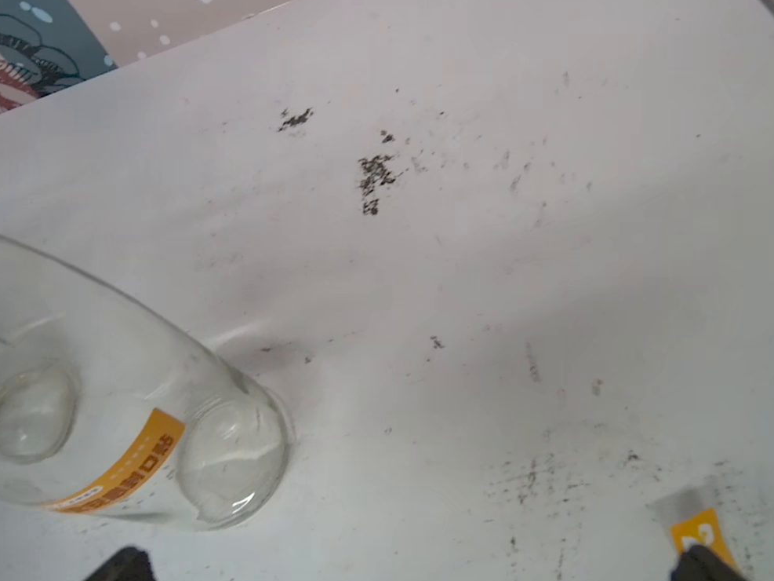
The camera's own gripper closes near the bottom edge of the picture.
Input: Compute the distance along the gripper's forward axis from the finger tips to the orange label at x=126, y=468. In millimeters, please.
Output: Roughly 73 mm.
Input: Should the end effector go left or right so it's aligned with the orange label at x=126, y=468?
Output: Left.
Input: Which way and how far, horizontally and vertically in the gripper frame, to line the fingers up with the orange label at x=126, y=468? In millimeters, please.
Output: 101 mm left, 51 mm down.
